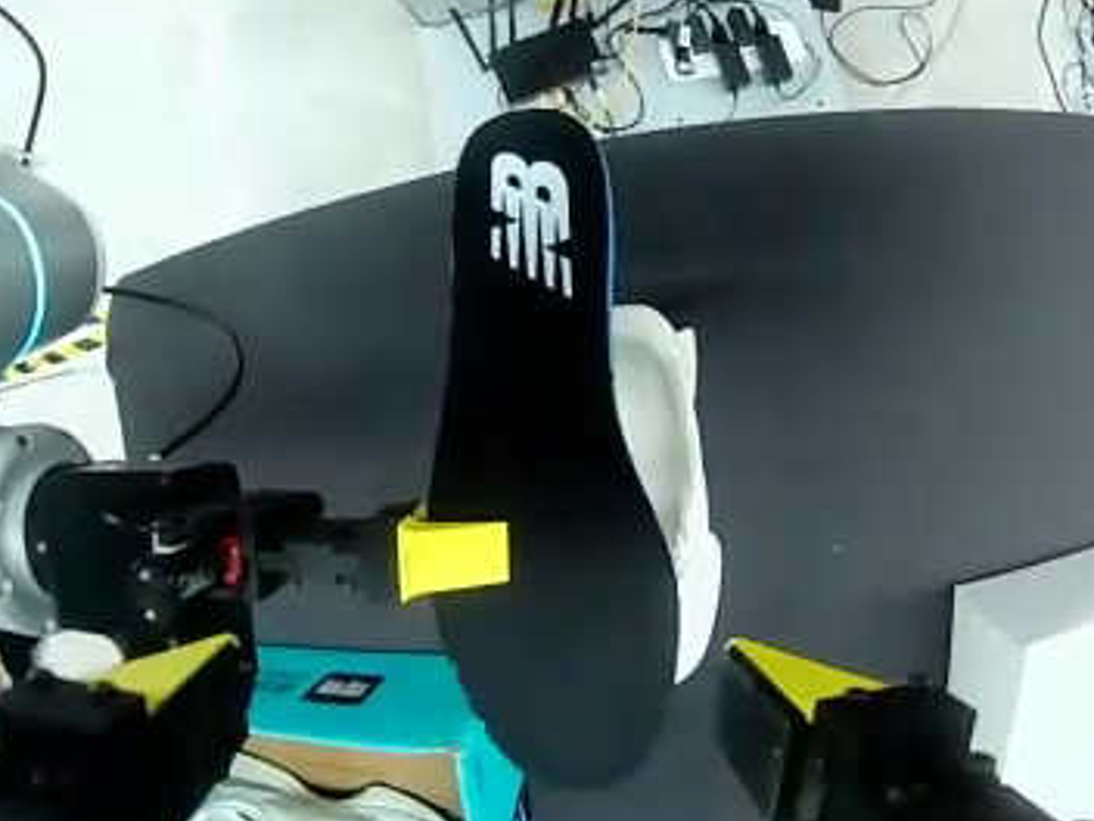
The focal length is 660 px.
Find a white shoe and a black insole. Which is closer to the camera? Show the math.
White shoe: at (651, 356), depth: about 40.2 cm
Black insole: at (560, 651), depth: about 22.3 cm
Compare the depths: 22.3 < 40.2
Answer: black insole
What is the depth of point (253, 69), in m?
1.414
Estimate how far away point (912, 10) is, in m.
0.998
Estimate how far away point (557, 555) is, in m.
0.222
